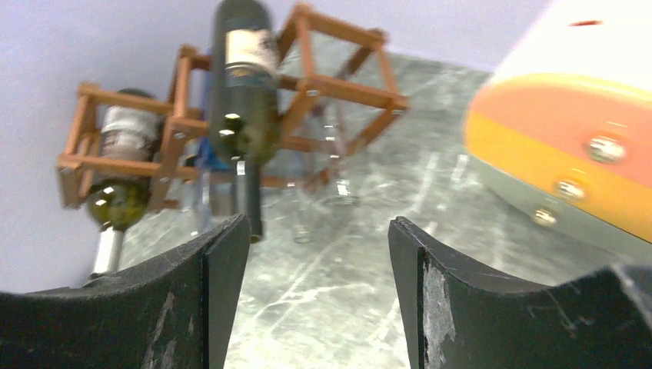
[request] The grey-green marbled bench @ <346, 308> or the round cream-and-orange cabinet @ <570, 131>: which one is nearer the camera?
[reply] The closer one is the round cream-and-orange cabinet.
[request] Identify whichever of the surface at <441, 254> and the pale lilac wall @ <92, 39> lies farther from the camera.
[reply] The pale lilac wall @ <92, 39>.
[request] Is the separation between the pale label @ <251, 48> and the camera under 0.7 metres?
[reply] yes
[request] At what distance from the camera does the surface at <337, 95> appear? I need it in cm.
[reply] I'd estimate 34.9 centimetres.
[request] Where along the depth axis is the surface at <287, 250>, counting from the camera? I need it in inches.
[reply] It's roughly 20.2 inches from the lens.
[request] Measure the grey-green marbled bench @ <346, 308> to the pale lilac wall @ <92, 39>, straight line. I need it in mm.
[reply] About 552 millimetres.
